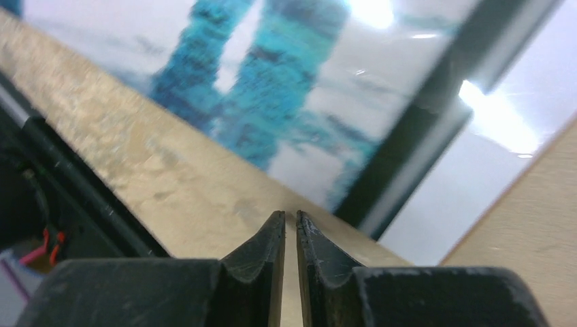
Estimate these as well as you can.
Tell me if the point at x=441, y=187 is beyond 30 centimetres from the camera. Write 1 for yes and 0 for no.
0
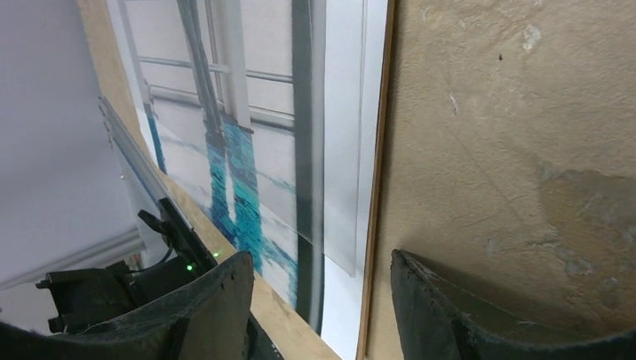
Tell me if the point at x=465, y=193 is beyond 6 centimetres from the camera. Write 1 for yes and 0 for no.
1
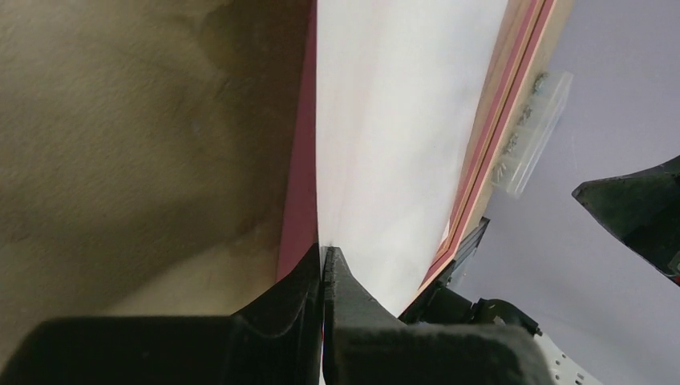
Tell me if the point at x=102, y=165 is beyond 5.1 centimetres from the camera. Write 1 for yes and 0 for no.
1
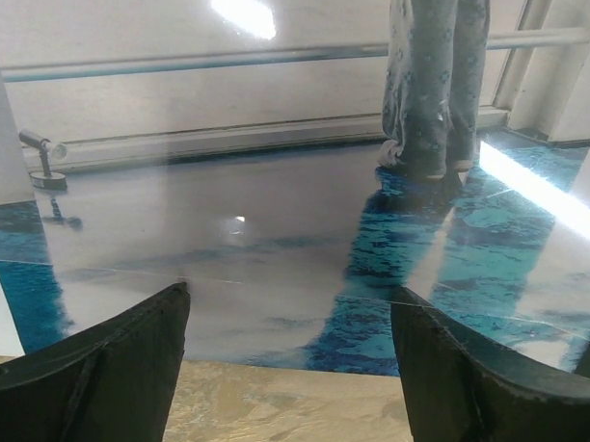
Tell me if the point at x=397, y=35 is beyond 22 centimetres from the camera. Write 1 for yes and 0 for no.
0
